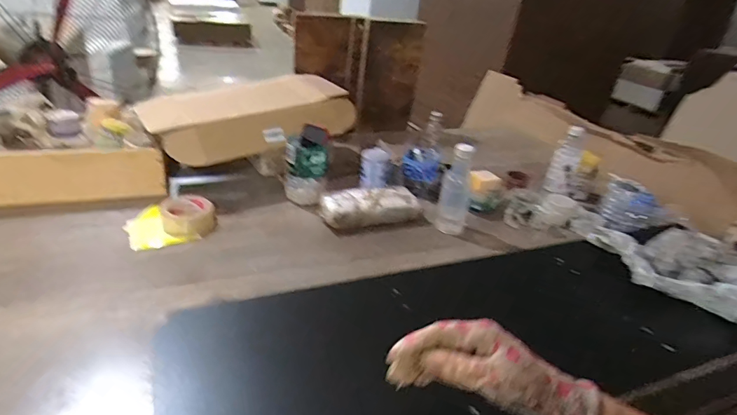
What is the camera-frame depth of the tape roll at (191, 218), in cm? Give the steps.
Edge pixels: (160, 215), (216, 215)
Actual size parallel to the image plane ≈ 12.2 cm
Size in pixels = 216 - 160 = 56 px
Focal length ≈ 440 px
Distance from the camera = focal length · actual size / size in pixels = 440 · 12.2 / 56 = 95.9 cm
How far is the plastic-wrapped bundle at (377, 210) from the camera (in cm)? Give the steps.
Edge pixels: (319, 213), (419, 200)
Actual size parallel to the image plane ≈ 24.9 cm
Size in pixels = √((419 - 319)² + (213 - 200)²) = 101 px
Distance from the camera = focal length · actual size / size in pixels = 440 · 24.9 / 101 = 108.5 cm
